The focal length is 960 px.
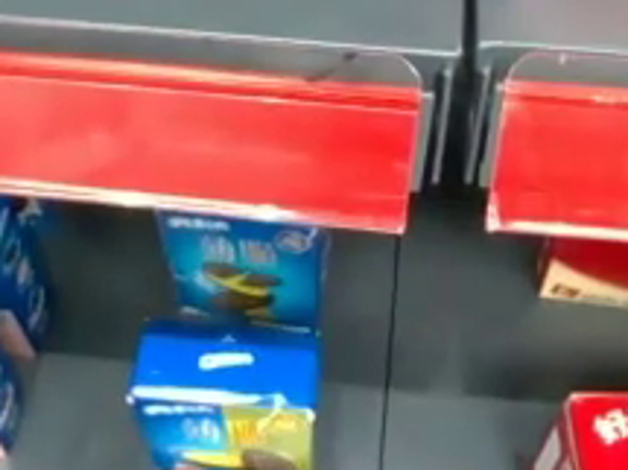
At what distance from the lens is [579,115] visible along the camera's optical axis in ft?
0.748

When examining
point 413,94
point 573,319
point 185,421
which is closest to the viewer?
point 413,94

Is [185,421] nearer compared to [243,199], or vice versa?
[243,199]

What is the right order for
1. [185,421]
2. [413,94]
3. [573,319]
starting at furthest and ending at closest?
[573,319]
[185,421]
[413,94]

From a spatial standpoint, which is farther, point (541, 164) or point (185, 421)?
point (185, 421)

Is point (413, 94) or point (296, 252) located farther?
point (296, 252)

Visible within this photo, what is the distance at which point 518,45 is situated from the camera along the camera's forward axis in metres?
0.231

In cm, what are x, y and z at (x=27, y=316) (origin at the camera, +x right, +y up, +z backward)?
(-18.5, -5.3, -60.9)

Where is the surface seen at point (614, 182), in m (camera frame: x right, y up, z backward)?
(0.074, 0.013, -0.237)

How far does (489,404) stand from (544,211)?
1.272 ft

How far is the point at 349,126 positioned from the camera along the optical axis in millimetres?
237

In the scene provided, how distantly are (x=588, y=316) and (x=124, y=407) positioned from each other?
31.2cm

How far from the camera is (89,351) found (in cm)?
63.2

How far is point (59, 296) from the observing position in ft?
2.146

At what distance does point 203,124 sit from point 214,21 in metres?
0.026

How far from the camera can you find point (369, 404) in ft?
2.002

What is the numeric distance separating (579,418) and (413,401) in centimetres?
14.0

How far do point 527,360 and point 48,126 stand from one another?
445 millimetres

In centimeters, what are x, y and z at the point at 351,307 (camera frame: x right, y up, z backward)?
(2.5, -4.9, -64.6)

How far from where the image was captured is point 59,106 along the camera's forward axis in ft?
0.798

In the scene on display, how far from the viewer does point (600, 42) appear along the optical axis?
230mm

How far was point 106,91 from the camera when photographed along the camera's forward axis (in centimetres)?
24.0
